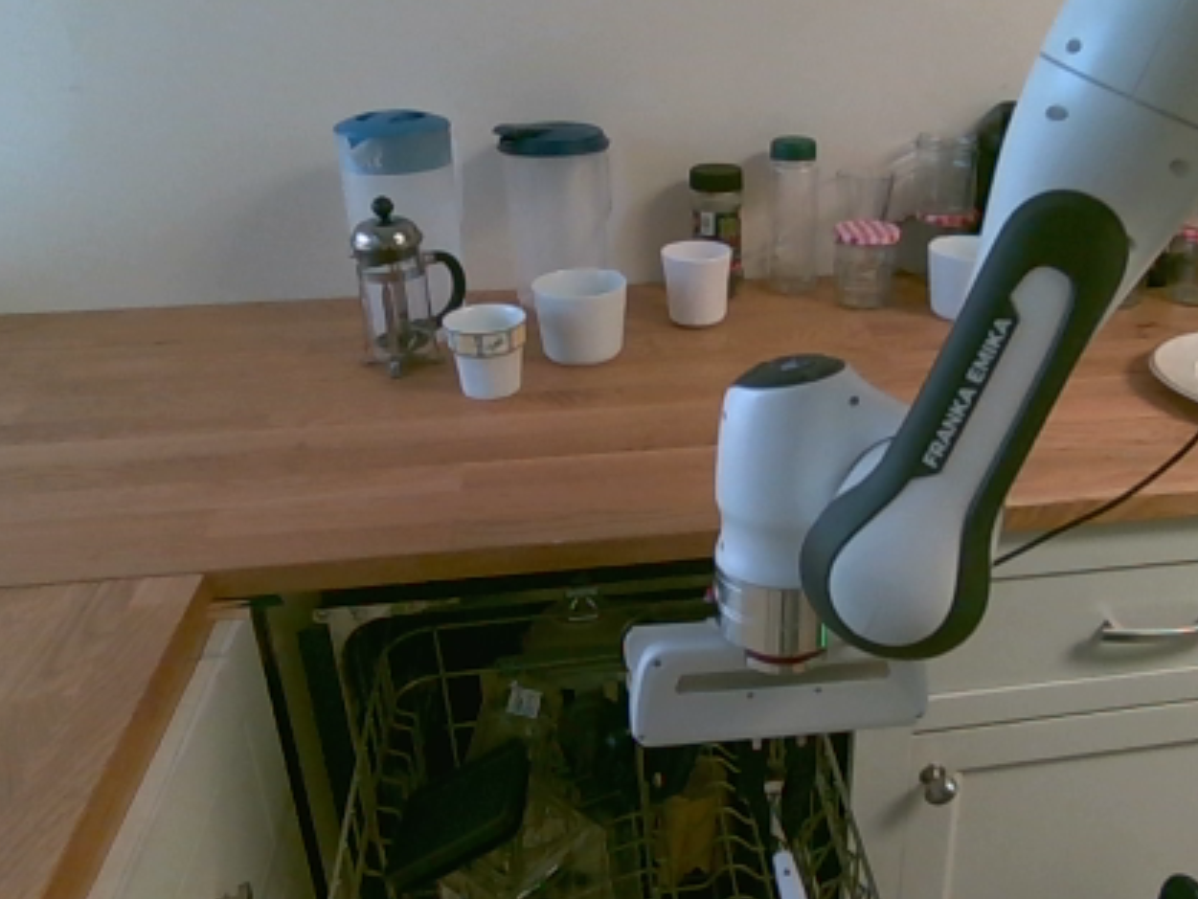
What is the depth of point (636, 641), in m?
0.741
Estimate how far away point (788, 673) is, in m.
0.750
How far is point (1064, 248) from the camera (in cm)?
54.1
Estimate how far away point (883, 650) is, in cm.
60.3
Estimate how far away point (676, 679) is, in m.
0.741
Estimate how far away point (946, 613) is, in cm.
58.1
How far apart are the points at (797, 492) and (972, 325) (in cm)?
16.9
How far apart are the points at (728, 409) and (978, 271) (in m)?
0.183
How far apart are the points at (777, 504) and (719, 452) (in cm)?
4.9
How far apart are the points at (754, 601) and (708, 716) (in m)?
0.097
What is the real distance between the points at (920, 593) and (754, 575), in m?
0.148
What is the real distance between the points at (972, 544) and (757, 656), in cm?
20.8
